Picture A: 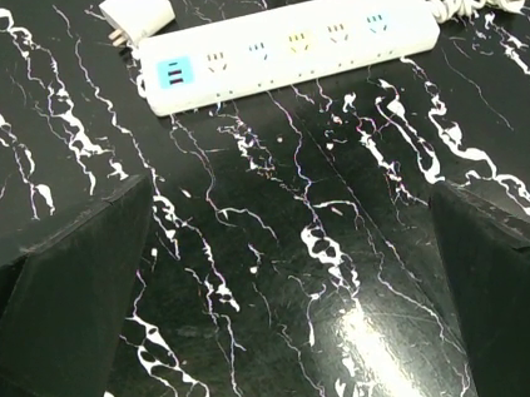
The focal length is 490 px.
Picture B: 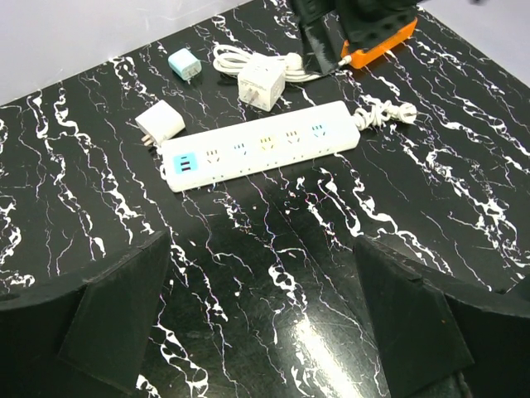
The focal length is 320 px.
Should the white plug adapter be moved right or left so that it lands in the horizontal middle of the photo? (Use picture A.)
right
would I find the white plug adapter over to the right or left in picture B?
left
